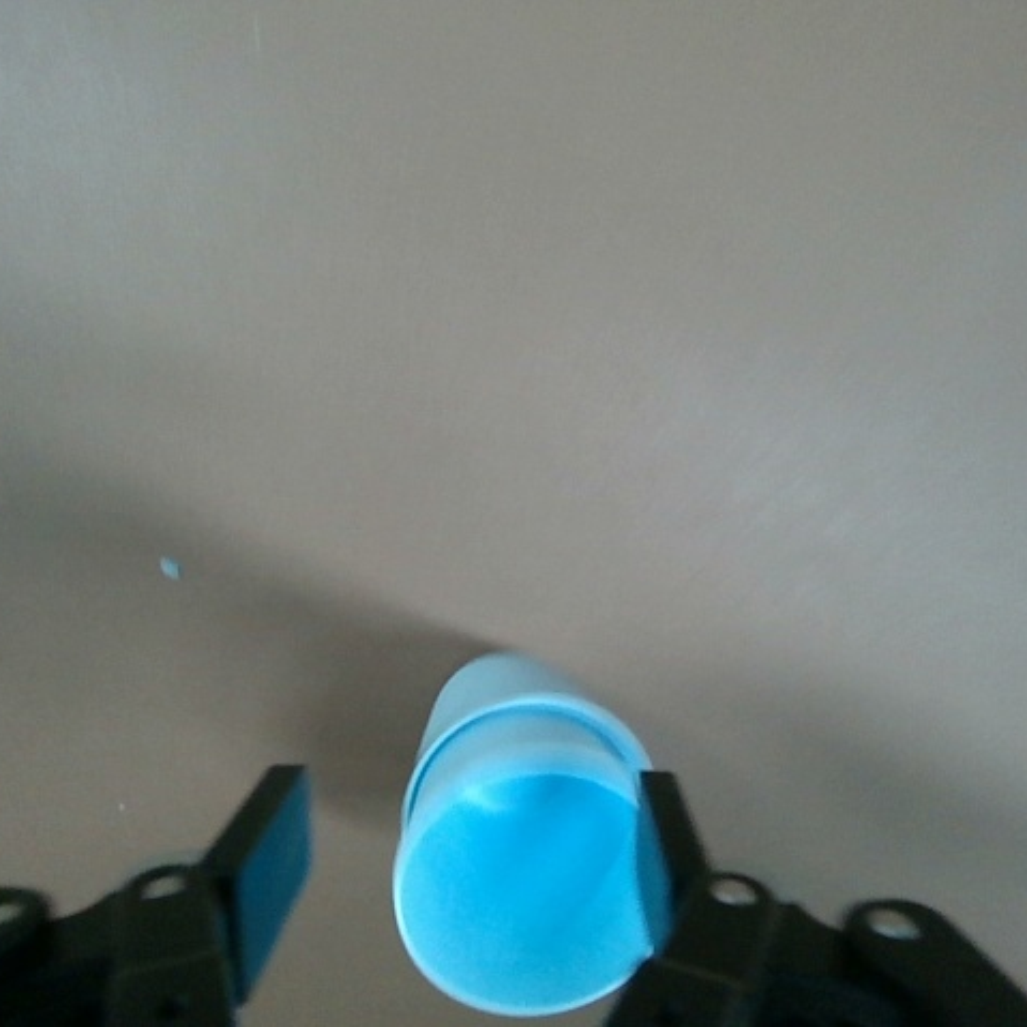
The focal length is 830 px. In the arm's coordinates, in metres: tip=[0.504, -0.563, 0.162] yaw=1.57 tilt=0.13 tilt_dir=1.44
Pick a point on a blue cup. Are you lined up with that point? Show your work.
Blue cup: pixel (519, 910)
Going straight down, the gripper lands at: (442, 638)
Error right in the image ≈ 0.017 m
Error up in the image ≈ -0.056 m
Image right, in the arm's axes = (cos(yaw), sin(yaw)) = (cos(1.57), sin(1.57)) = (0.001, 1.000)
Image up, in the arm's axes = (-sin(yaw), cos(yaw)) = (-1.000, 0.001)
Move = error right · image right + error up · image up = 0.017 · (0.001, 1.000) + (-0.056) · (-1.000, 0.001) = (0.056, 0.017) m
Goal = tip + move = (0.504, -0.563) + (0.056, 0.017) = (0.560, -0.546) m
Distance to move = √(0.056² + 0.017²) = 0.059 m
Lined up (within 0.02 m)? 0.059 ≥ 0.02, so no
